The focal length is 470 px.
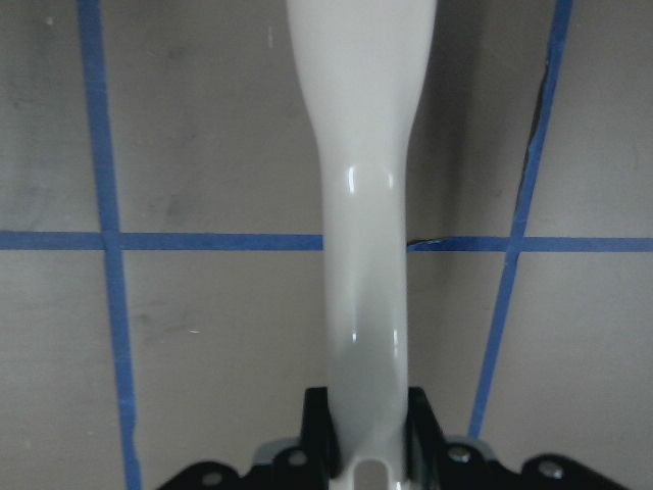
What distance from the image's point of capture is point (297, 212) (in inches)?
10.39

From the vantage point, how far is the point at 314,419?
136 mm

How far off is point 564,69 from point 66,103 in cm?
25.8

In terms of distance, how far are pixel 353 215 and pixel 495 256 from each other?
193mm

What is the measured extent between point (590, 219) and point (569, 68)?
96 mm

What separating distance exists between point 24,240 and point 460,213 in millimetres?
239

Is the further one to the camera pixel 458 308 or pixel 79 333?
pixel 458 308

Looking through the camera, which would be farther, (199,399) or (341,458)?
(199,399)

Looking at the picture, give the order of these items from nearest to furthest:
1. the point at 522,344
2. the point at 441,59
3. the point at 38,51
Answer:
the point at 38,51 → the point at 441,59 → the point at 522,344

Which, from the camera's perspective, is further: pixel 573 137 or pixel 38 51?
pixel 573 137

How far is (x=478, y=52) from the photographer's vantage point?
0.249 meters

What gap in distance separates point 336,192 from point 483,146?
0.167 m

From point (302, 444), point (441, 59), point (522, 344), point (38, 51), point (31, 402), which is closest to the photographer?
point (302, 444)

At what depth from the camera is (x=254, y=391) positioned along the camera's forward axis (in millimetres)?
300

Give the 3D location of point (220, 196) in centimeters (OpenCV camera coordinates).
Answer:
(-5.7, -2.7, 25.3)

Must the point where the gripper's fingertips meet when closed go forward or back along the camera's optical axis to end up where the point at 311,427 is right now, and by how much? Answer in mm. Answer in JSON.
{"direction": "back", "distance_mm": 30}

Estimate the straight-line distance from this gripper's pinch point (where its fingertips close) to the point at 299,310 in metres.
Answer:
0.130

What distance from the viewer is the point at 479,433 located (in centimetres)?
34.8

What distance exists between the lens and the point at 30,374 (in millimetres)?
268

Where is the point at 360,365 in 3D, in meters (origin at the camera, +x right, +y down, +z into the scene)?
(0.009, 0.034, 0.134)

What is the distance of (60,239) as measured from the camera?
246mm

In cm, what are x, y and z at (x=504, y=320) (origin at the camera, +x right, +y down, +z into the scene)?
(11.8, 4.9, 31.6)

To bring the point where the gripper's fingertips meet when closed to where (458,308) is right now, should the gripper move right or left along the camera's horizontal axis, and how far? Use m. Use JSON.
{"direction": "right", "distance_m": 0.072}

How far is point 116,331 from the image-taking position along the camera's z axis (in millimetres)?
269

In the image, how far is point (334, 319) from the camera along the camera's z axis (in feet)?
0.445

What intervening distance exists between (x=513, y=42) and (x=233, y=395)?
0.261 metres

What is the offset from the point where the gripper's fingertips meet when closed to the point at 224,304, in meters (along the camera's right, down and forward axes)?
(-0.072, -0.024, 0.115)
